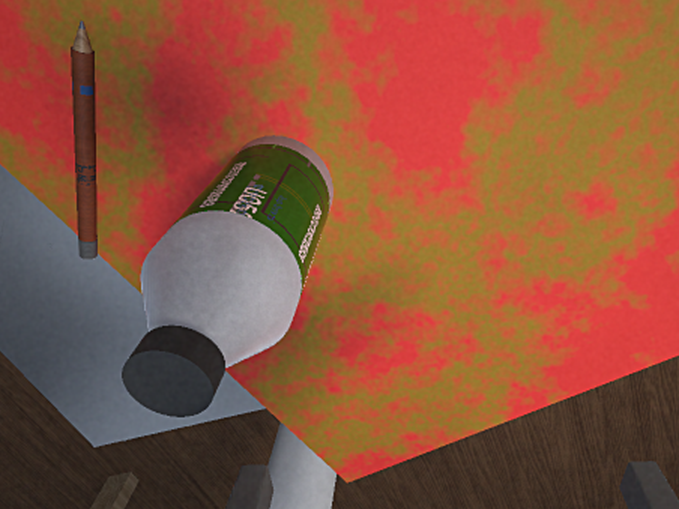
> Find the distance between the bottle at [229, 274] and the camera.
The bottle at [229, 274] appears at a camera distance of 0.192 meters.
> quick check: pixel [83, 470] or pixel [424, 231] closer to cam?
Pixel [83, 470] and pixel [424, 231] differ in depth, and the closer of them is pixel [424, 231].
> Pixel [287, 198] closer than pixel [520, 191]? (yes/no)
yes
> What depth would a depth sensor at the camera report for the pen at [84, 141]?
The pen at [84, 141] lies at roughly 0.306 meters from the camera.
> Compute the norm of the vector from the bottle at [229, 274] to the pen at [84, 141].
The direct distance between the bottle at [229, 274] and the pen at [84, 141] works out to 0.168 meters.
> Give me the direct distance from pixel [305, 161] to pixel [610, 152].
In the real scene, pixel [305, 161] and pixel [610, 152] are separated by 0.168 meters, point to point.
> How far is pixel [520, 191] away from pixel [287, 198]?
Measured in 3D, the distance from pixel [520, 191] to pixel [287, 198] is 0.140 meters.
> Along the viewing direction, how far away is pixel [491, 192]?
The depth at pixel [491, 192] is 0.298 meters.
